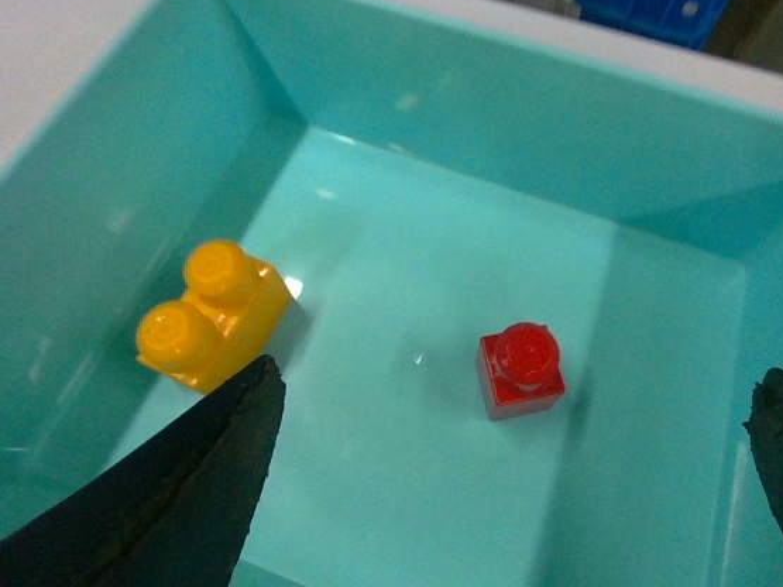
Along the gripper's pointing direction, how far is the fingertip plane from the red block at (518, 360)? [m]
The red block at (518, 360) is 0.100 m ahead.
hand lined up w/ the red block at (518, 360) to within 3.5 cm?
nope
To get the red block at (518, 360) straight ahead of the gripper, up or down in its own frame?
It's down.
